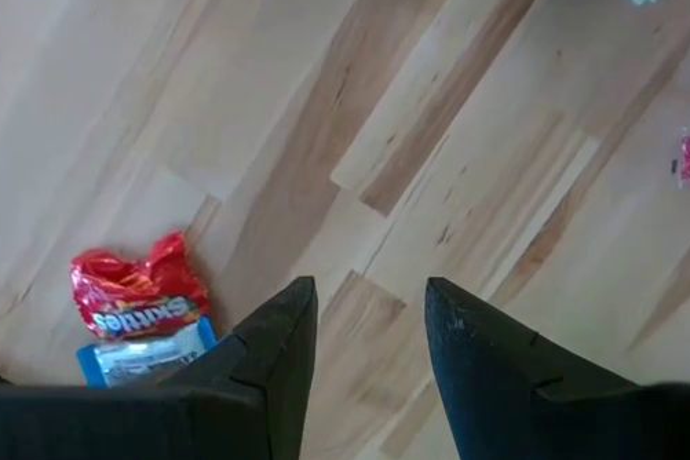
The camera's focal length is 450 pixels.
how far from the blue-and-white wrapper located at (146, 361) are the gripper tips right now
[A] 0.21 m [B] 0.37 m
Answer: [A] 0.21 m
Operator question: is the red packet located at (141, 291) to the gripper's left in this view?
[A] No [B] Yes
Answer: [B] Yes
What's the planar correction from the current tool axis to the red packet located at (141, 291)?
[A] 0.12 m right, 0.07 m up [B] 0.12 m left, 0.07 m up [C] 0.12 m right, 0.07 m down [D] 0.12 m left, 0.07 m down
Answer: [D] 0.12 m left, 0.07 m down
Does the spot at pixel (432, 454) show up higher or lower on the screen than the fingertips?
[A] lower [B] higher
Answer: [A] lower
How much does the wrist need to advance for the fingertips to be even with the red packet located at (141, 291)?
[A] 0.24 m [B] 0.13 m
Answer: [B] 0.13 m
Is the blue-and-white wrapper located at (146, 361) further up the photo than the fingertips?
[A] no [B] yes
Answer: [A] no
